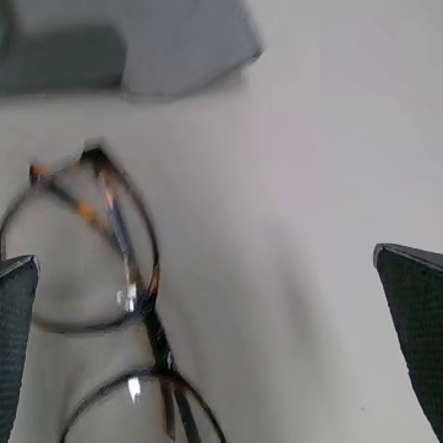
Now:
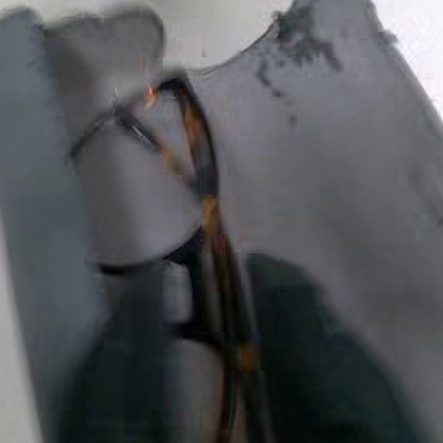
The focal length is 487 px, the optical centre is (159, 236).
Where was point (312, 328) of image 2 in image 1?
on the gripper
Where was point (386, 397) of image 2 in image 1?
on the gripper
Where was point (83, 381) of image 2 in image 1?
on the gripper
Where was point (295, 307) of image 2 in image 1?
on the gripper
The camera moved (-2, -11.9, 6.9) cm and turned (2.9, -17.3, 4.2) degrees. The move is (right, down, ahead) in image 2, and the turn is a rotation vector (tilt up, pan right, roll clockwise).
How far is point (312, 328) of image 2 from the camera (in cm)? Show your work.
In image 1: it moves with the camera, so can't triangulate
Depth by eye: about 7.0 cm
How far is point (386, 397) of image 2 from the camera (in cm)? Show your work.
In image 1: it moves with the camera, so can't triangulate
Depth by eye: about 6.3 cm
